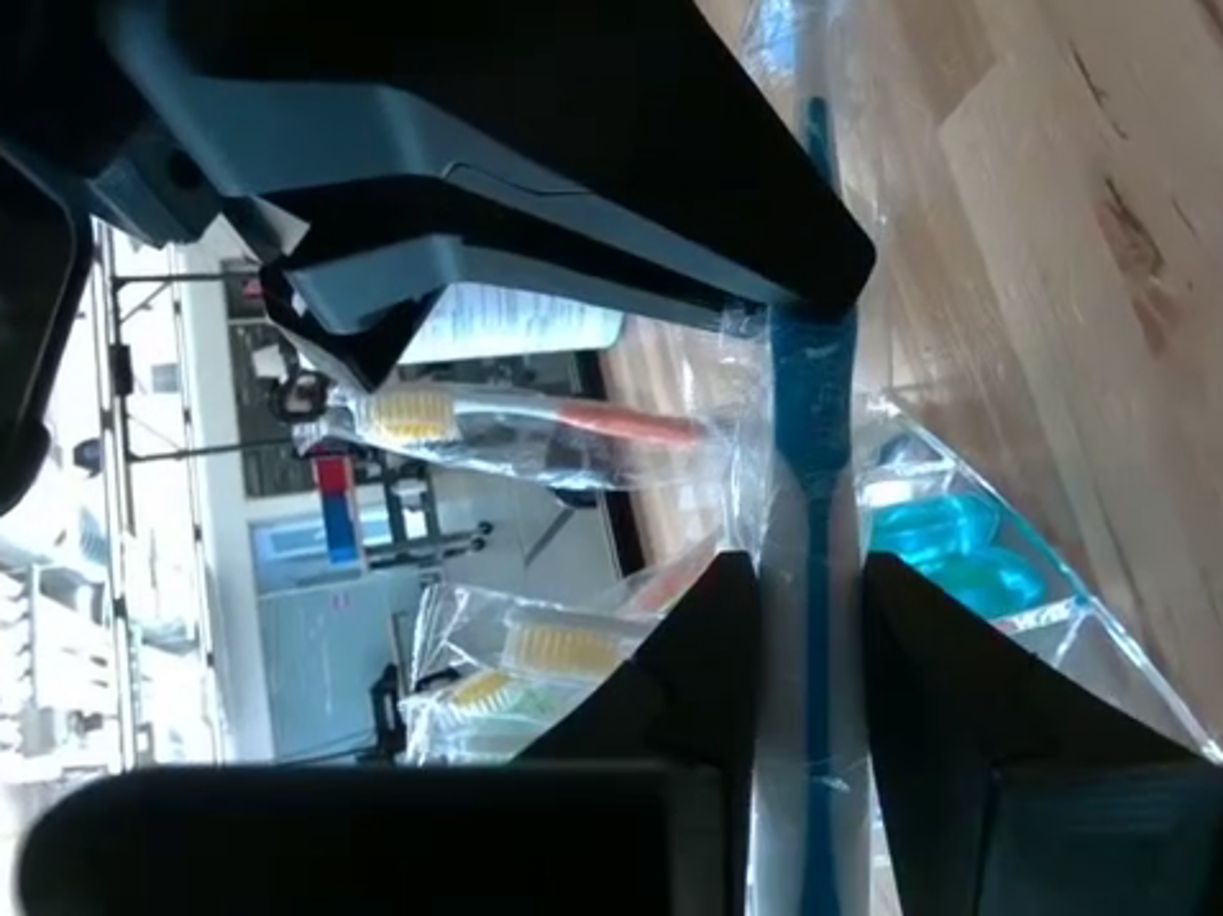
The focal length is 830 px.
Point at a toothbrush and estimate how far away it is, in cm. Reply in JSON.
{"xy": [812, 791], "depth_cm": 8.9}
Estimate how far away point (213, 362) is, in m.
4.021
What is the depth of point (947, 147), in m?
0.274
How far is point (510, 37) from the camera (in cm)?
8.7
